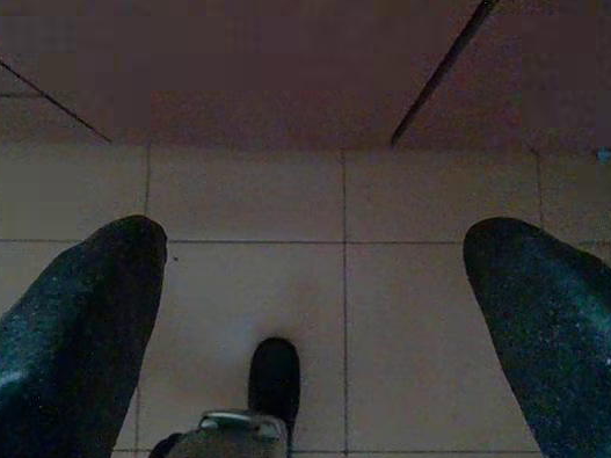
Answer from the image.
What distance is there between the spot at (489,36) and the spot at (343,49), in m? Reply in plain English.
The spot at (489,36) and the spot at (343,49) are 0.106 metres apart.
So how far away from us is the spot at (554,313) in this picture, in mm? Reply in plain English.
The distance from the camera to the spot at (554,313) is 69 millimetres.
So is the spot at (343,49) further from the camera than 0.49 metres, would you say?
nope
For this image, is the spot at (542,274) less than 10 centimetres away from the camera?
yep
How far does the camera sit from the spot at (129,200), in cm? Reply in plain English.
The range from the camera to the spot at (129,200) is 68.8 centimetres.
